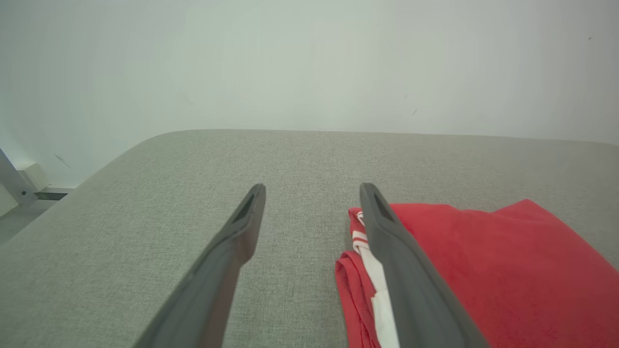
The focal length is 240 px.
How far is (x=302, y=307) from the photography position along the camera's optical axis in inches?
6.90

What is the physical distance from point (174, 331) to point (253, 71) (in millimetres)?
618

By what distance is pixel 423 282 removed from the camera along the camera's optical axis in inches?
2.48

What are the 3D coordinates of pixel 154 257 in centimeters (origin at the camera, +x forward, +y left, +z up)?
(20.6, 13.9, -6.6)

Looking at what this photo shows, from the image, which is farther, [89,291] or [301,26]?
[301,26]

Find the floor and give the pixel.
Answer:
(19, 218)

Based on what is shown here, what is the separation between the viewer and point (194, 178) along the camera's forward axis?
1.002 ft

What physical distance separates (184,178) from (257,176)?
9.7 cm

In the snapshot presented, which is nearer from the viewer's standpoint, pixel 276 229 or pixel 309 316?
pixel 309 316

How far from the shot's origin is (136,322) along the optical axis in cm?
16.5

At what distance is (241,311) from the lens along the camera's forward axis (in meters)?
0.172

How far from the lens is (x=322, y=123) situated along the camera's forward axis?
2.094 feet

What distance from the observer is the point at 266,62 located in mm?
562

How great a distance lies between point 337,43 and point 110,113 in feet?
2.098

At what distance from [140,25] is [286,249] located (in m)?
0.646

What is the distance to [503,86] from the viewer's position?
1.872 ft

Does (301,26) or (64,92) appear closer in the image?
(301,26)

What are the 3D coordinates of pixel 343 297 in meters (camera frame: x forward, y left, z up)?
(0.178, -0.026, -0.086)
